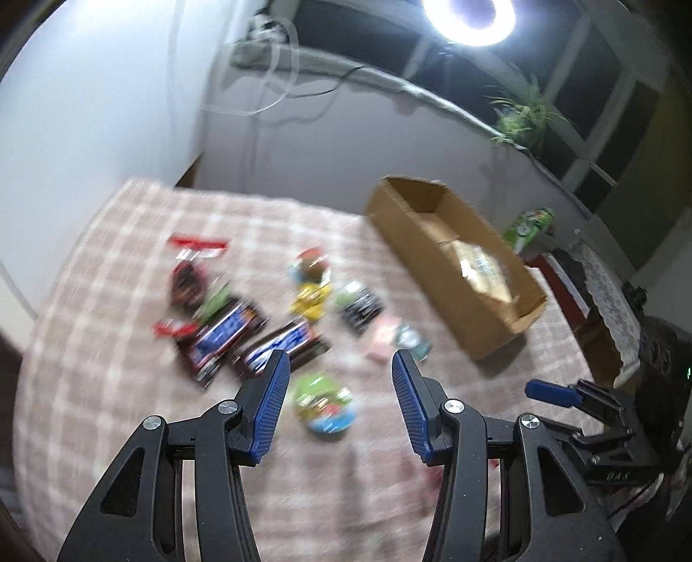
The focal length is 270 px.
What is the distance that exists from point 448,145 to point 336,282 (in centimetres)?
62.5

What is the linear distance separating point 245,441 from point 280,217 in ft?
0.895

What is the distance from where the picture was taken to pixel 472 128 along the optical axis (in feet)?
1.942

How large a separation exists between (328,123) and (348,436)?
667 mm

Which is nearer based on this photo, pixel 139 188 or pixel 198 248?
pixel 198 248

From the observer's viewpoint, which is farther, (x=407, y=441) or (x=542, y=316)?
(x=542, y=316)

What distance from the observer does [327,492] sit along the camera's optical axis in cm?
14.1

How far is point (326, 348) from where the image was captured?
0.206 meters

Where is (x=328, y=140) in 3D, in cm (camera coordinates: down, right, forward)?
(-38.3, -3.3, 62.0)

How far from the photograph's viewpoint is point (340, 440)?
170 mm

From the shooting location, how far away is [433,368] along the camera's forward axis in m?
0.239

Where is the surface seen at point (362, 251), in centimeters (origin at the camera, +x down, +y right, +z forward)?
(-4.2, 2.5, 31.3)

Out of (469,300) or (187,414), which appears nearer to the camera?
(187,414)

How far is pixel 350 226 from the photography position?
0.338 meters

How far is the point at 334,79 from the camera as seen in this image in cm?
49.1

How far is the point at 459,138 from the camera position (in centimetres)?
62.0

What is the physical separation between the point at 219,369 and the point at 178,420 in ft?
0.166

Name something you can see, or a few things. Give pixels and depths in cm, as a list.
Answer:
- round green-blue packet [325,404]: 16.8 cm
